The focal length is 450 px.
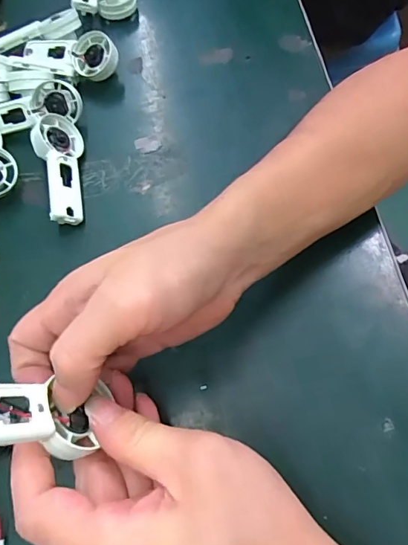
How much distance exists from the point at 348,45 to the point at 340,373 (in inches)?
26.45

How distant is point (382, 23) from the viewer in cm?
76.6

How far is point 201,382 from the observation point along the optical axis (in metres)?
0.293

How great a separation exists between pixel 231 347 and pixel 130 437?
11.6 centimetres

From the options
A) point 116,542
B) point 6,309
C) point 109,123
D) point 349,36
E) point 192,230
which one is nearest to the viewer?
point 116,542

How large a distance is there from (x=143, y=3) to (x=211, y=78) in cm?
12.4

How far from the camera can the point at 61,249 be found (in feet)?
1.167

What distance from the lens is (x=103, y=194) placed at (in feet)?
1.188

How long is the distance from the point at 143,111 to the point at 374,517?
346mm

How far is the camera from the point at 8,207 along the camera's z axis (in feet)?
1.198

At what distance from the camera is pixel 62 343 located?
19.4cm

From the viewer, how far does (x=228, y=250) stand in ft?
0.738

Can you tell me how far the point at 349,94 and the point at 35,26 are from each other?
294 mm

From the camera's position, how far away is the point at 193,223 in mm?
227

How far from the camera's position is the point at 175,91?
1.338ft

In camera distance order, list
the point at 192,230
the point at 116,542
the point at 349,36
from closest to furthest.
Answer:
the point at 116,542
the point at 192,230
the point at 349,36

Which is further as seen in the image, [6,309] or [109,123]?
[109,123]

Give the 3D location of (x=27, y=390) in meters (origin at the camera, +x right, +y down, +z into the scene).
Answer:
(-0.076, 0.051, 0.199)

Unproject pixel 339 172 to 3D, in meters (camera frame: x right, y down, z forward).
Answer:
(0.082, -0.060, 0.274)

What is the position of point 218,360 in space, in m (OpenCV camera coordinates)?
(0.010, 0.057, 0.301)

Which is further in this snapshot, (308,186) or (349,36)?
(349,36)

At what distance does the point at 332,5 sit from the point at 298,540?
2.445ft

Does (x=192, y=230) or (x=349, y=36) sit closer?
(x=192, y=230)
